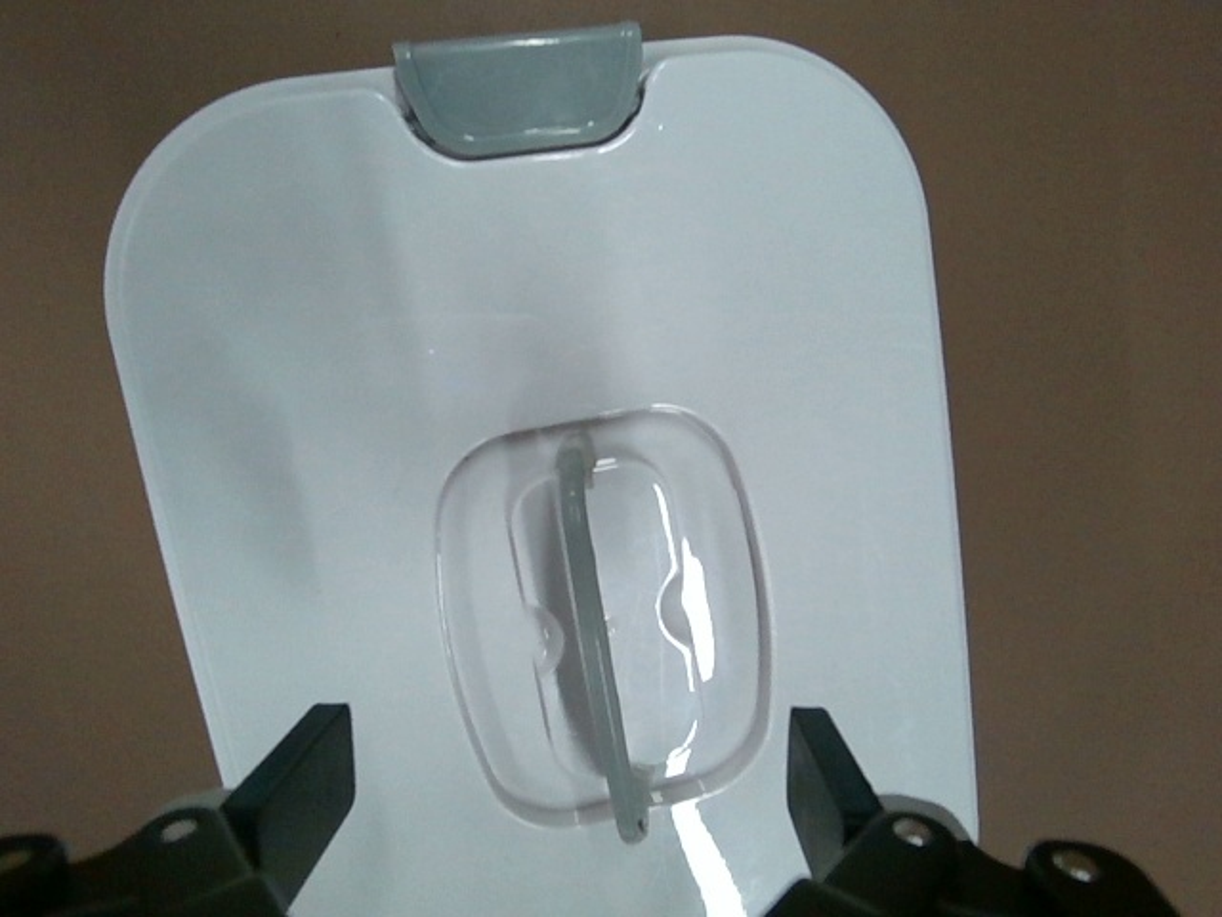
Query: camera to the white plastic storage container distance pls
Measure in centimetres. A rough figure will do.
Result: 22 centimetres
